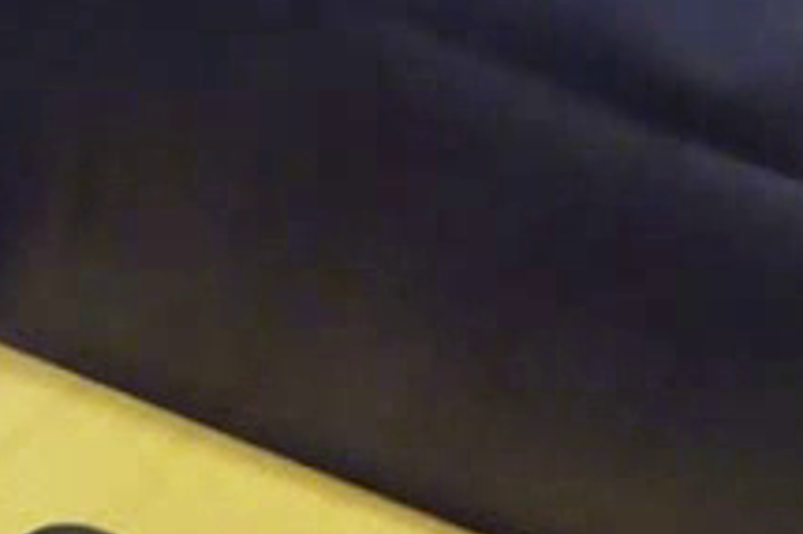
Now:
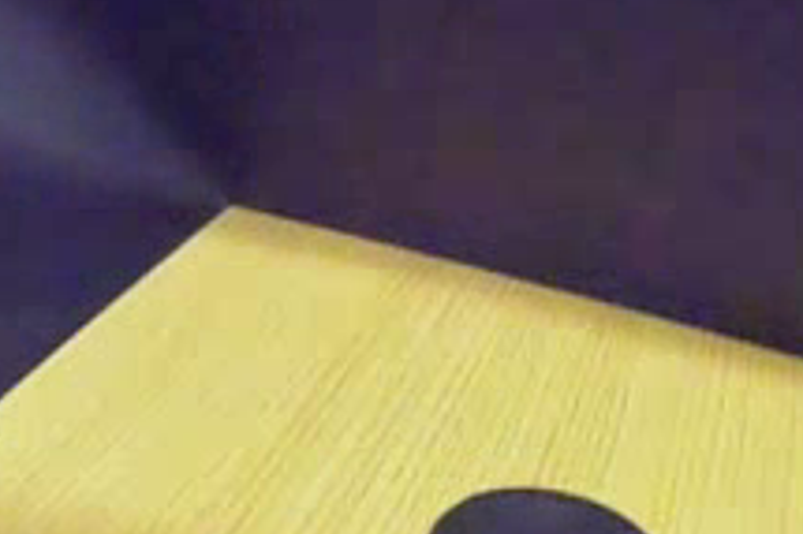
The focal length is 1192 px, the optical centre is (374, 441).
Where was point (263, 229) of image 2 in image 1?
out of view
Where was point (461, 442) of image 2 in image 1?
[58, 498]
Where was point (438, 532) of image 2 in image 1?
out of view
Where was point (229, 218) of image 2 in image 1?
out of view
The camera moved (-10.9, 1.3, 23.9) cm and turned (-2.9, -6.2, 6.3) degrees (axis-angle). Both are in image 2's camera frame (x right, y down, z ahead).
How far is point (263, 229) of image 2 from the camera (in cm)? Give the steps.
Same point in image 1: out of view, so can't triangulate
Depth by eye ≈ 38.4 cm
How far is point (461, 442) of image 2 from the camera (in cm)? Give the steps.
Same point in image 1: (58, 498)
Lens distortion: too large to triangulate
Depth by eye ≈ 30.3 cm
